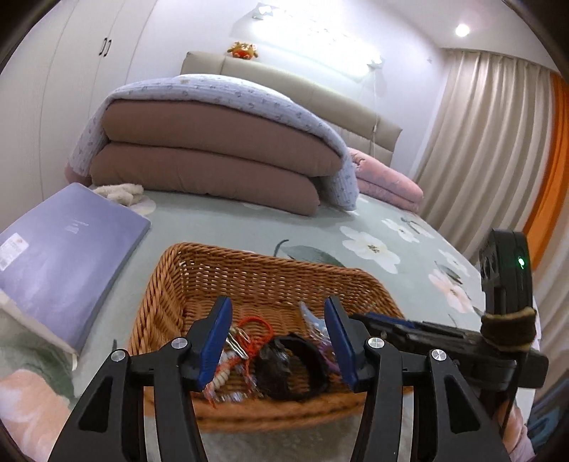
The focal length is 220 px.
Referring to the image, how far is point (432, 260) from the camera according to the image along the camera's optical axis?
0.660m

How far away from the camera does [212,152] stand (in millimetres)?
454

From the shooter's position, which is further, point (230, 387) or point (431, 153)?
point (431, 153)

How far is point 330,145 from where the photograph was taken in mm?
540

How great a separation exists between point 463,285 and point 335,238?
547 millimetres

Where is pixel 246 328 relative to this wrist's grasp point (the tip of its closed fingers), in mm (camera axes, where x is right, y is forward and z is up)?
(-36, 94, -58)

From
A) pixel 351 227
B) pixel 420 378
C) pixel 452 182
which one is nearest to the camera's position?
pixel 420 378

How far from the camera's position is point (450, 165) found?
58.15 inches

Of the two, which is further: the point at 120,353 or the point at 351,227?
the point at 351,227

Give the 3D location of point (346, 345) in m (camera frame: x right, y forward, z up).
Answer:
(0.026, 0.078, -0.041)

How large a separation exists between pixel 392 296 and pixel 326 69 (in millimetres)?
1802

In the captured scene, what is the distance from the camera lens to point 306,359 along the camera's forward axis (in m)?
0.186

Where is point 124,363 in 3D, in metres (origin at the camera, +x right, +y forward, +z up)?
(-0.058, 0.057, -0.045)

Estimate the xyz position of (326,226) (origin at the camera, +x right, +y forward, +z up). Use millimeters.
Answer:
(124, 577, 45)

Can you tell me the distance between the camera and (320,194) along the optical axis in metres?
0.755

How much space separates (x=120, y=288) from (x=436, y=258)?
0.936 metres

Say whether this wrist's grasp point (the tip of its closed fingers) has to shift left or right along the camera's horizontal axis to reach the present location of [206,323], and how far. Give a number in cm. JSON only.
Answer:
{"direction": "left", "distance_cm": 3.2}

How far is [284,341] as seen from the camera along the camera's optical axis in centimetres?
18.1

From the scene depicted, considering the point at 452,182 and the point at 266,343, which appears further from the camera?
the point at 452,182

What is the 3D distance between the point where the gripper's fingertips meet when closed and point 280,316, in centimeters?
13.9

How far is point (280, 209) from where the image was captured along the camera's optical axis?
567 millimetres

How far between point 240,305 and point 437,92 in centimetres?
274.3

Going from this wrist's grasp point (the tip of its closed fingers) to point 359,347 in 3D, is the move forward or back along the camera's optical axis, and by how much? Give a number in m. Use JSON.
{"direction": "back", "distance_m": 0.055}

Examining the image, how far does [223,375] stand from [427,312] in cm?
42.2

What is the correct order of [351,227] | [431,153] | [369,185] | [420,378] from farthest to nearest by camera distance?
[431,153], [369,185], [351,227], [420,378]

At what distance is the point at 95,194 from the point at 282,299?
0.354 meters

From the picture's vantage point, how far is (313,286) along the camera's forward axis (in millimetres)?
281
